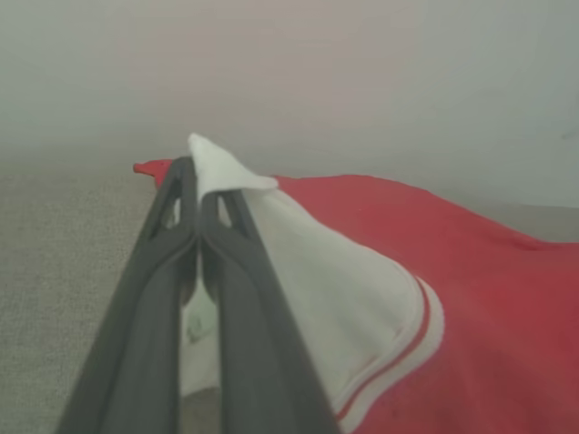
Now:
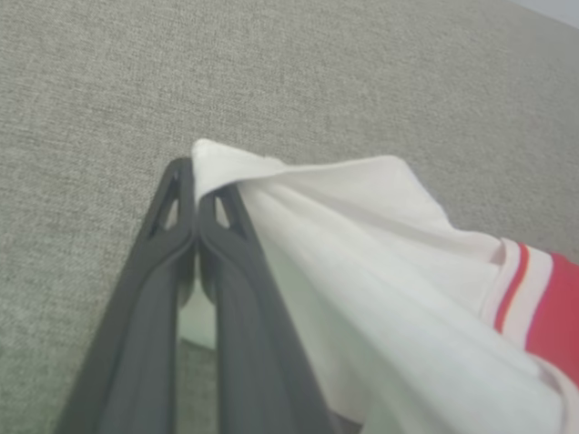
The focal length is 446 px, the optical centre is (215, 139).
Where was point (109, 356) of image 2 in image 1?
on the gripper
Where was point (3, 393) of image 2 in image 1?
out of view
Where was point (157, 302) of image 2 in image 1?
on the gripper
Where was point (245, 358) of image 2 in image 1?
on the gripper
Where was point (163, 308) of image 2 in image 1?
on the gripper
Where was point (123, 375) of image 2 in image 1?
on the gripper
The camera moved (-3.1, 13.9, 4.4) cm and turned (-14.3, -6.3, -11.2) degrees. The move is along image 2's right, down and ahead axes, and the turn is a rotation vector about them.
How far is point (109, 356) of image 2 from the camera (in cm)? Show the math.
In image 1: it moves with the camera, so can't triangulate
Estimated depth ≈ 5.8 cm
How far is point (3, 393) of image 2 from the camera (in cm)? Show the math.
In image 1: out of view, so can't triangulate
Estimated depth ≈ 10.6 cm
